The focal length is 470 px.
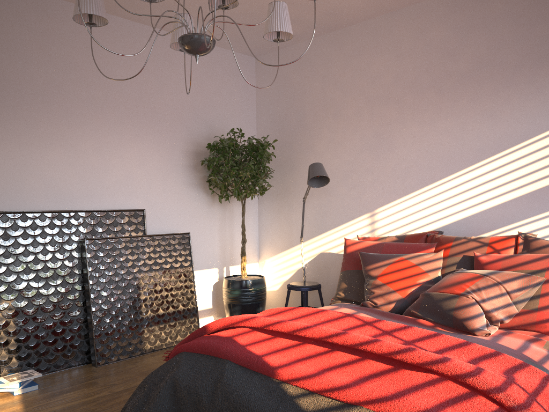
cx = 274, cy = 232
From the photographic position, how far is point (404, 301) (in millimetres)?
3180

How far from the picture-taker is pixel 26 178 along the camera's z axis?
361 centimetres

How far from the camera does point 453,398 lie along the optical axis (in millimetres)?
1757

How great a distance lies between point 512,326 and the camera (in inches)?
108

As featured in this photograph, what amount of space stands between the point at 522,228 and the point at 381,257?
1.05 metres

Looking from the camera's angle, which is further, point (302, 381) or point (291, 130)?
point (291, 130)

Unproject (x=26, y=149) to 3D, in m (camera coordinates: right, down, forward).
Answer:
(-1.89, -0.62, 3.61)

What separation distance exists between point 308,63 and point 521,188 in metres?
2.41

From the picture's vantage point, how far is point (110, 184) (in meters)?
4.10

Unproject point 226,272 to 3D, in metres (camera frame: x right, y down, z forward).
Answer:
(-0.51, 0.43, 5.07)

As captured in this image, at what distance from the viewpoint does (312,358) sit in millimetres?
2231

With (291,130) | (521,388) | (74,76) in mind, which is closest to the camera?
(521,388)

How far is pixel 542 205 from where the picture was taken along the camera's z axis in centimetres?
338

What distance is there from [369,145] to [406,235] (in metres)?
0.96

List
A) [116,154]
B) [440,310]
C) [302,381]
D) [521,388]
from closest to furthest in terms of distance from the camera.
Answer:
[521,388] → [302,381] → [440,310] → [116,154]

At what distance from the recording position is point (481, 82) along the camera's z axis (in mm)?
3627

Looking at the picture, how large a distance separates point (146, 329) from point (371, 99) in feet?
9.34

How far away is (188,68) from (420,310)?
3.22m

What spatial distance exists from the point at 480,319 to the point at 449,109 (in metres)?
1.90

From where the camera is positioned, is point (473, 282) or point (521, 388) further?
point (473, 282)

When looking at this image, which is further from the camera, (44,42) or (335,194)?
(335,194)

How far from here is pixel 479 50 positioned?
363 cm

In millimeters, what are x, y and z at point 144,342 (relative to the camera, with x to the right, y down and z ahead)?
(-1112, 944, 4062)
